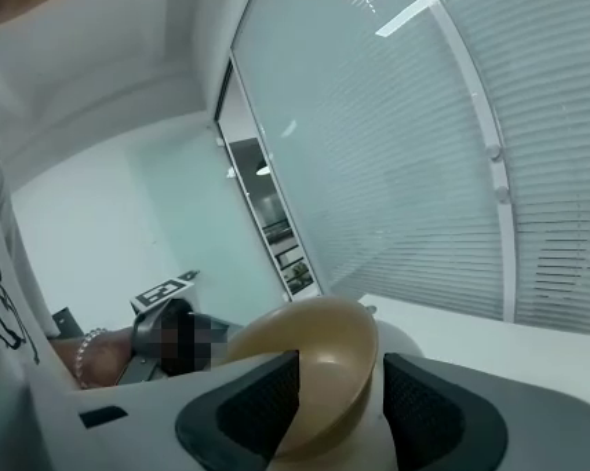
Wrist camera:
estimated depth of the surface at (470, 153)	377 mm
the surface at (330, 273) or the surface at (474, 288) in front	the surface at (474, 288)
the surface at (447, 86) vs the surface at (186, 369) depth delta	192 mm
